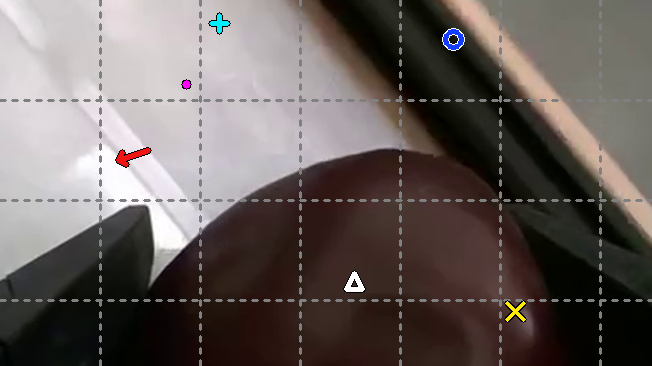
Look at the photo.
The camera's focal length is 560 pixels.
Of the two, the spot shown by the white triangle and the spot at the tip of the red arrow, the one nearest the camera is the spot shown by the white triangle.
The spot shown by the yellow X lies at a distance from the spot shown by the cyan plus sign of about 5 inches.
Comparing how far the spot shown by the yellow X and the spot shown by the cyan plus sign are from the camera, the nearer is the spot shown by the yellow X.
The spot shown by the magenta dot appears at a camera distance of 6 inches.
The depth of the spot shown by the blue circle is 6 inches.
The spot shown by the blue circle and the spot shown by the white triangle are 4 inches apart.
